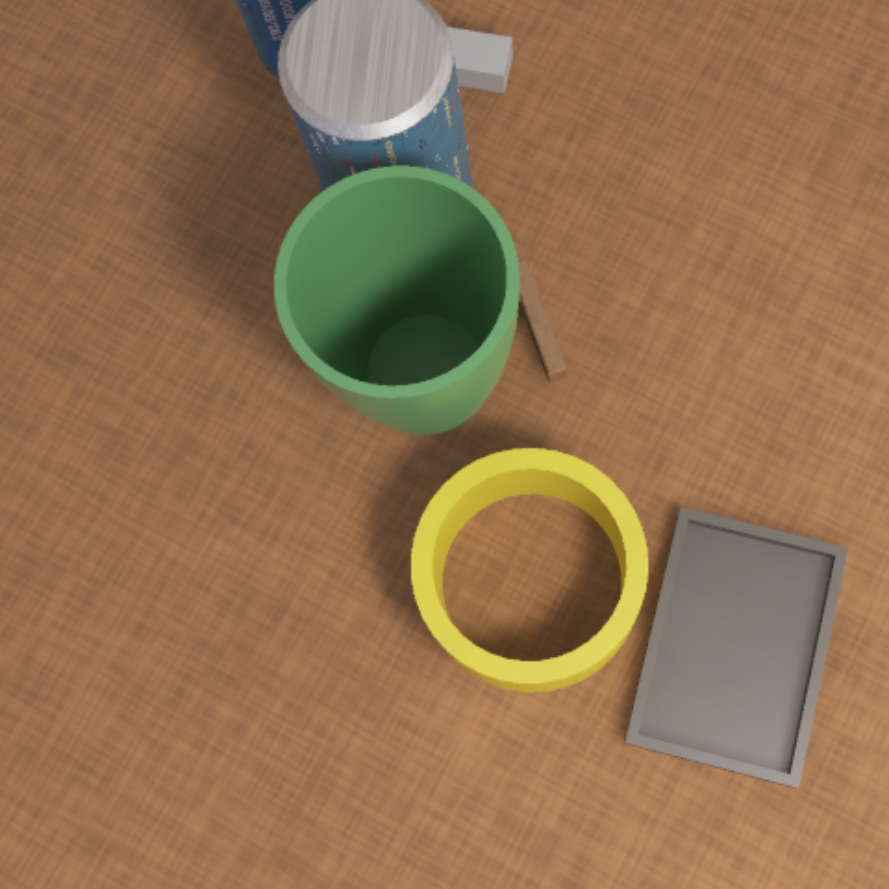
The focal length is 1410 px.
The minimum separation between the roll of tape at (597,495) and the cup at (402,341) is 2 centimetres.
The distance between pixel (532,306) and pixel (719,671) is 17 centimetres.
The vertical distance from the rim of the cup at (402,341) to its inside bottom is 11 centimetres.
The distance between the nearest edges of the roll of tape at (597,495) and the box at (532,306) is 4 centimetres.
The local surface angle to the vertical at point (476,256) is 6 deg.
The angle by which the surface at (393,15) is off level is 0 deg.
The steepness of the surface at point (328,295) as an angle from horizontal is 83 deg.
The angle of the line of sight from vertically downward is 15 deg.
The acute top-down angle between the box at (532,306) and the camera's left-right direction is 72 deg.
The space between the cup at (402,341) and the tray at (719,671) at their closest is 9 centimetres.
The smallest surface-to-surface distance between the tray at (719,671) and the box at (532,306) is 8 centimetres.
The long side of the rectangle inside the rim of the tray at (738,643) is 9 centimetres.
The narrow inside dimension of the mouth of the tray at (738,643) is 6 centimetres.
